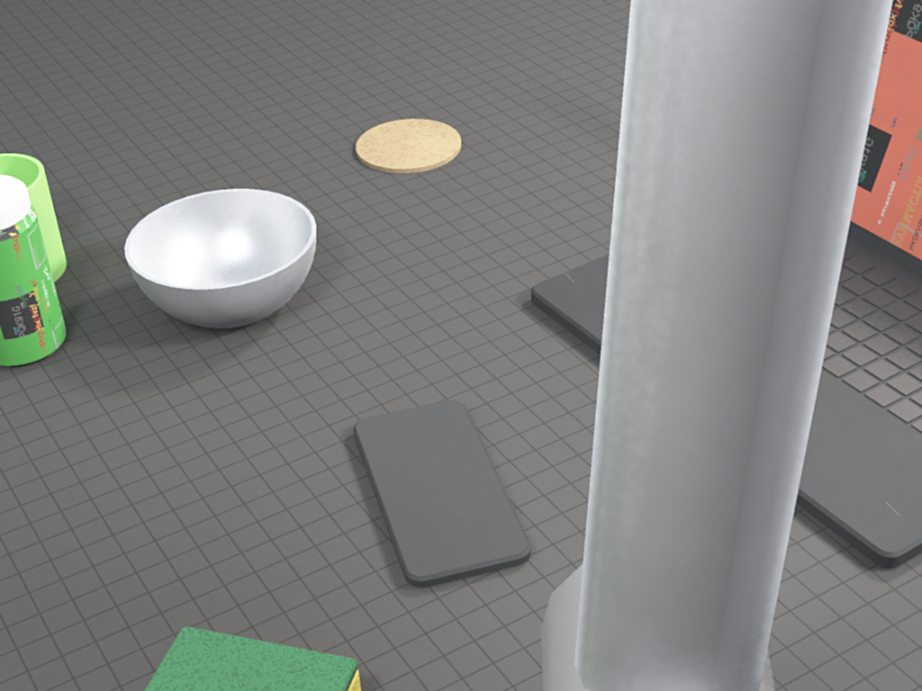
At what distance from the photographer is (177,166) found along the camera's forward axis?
4.057 feet

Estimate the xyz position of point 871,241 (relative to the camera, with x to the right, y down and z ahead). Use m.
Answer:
(0.291, -0.074, 1.060)

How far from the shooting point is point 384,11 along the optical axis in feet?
4.840

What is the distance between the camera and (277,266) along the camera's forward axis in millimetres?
1080

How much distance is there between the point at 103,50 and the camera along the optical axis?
1433mm

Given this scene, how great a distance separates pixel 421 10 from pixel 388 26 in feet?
0.155

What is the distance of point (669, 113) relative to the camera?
1.418 feet

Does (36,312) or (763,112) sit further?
(36,312)

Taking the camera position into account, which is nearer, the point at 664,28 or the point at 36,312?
the point at 664,28

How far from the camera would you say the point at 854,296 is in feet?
3.310

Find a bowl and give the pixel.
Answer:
[223, 255]

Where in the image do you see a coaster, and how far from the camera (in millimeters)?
(408, 146), 1235 millimeters

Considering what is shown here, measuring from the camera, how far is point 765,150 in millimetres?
426

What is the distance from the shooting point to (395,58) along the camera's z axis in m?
1.386

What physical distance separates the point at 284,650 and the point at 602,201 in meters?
0.523

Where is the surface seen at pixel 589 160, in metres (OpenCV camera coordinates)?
(0.104, -0.149, 1.208)

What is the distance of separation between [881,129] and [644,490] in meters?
0.617

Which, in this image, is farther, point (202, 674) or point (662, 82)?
point (202, 674)

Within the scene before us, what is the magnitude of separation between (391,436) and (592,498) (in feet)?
1.256
